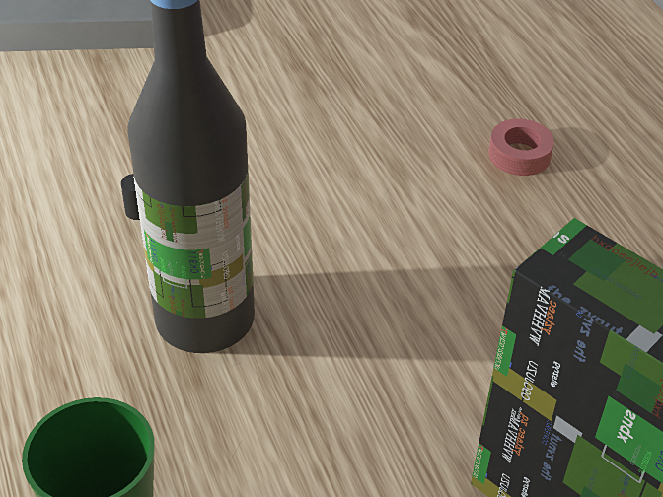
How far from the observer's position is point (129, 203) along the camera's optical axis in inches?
35.85

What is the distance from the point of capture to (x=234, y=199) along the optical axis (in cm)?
73.4

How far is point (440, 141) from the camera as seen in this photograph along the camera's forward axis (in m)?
1.002

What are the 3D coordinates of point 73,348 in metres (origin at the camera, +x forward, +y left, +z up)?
(0.826, 0.191, -0.074)

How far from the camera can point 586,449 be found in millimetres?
638

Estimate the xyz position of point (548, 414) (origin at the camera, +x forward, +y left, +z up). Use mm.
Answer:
(647, -126, -97)

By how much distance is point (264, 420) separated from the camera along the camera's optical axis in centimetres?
78.4

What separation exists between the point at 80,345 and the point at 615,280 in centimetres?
41.5

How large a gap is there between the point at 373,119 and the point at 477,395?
0.320 m

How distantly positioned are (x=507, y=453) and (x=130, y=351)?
29.4 cm

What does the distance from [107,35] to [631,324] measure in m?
0.672

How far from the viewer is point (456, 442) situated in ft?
2.541

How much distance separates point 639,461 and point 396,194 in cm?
39.5

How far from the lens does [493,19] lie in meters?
1.140

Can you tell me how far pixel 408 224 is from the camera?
0.926 meters

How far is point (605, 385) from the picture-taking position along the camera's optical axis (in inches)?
23.48

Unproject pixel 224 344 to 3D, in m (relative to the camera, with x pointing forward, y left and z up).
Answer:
(0.825, 0.079, -0.071)
